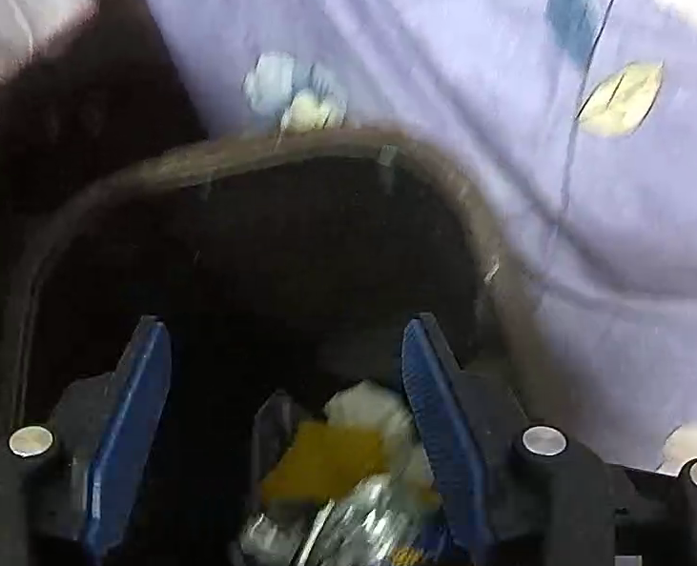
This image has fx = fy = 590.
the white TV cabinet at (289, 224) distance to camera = can't see any white TV cabinet
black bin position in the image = (246, 174)
